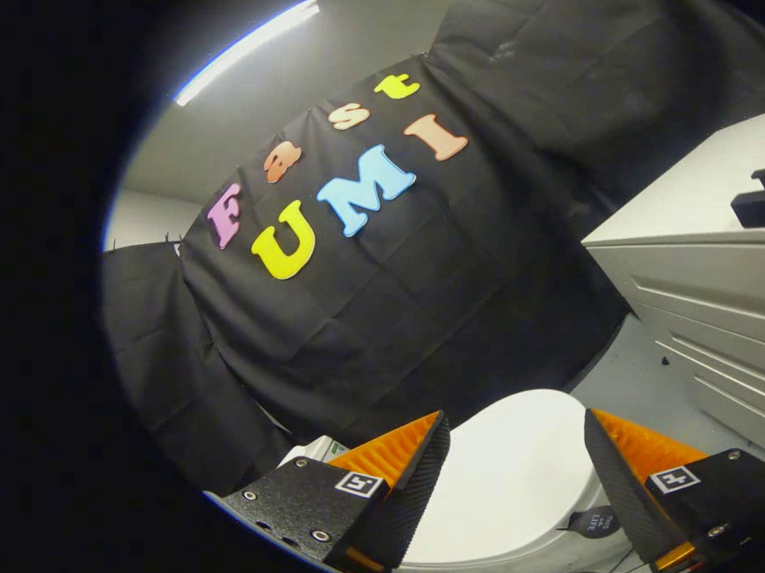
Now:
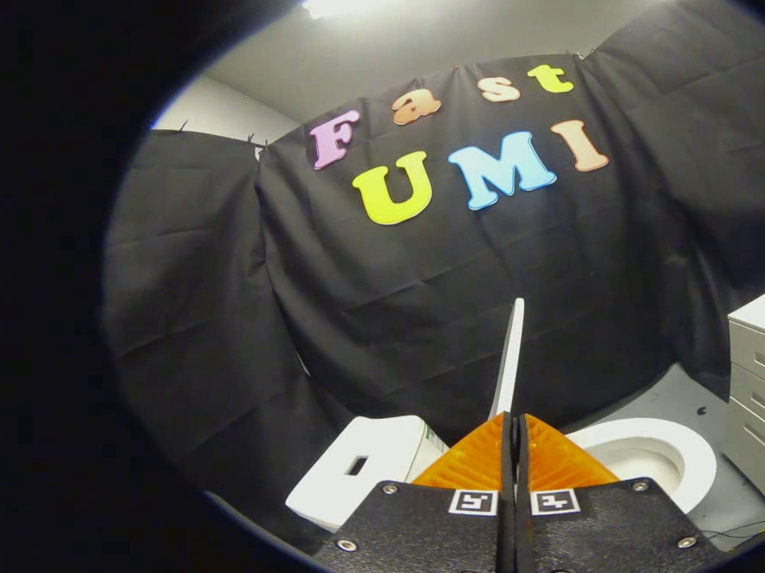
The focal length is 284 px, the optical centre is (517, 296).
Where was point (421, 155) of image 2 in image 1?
[296, 203]
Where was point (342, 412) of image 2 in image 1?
hidden
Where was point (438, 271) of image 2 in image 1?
[341, 301]
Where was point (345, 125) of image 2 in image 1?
[231, 200]
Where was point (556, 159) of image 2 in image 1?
[414, 159]
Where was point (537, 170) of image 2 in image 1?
[396, 177]
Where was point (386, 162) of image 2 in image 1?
[271, 221]
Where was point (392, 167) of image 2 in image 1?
[277, 224]
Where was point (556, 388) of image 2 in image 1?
[498, 379]
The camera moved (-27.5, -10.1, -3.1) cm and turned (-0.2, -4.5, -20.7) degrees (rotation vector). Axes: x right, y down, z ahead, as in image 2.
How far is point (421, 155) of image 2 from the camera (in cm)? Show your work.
In image 1: (296, 203)
Lens distortion: too large to triangulate
Estimated depth ~ 99.6 cm
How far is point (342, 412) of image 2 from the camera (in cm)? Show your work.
In image 1: hidden, so can't triangulate
Estimated depth ~ 92.2 cm
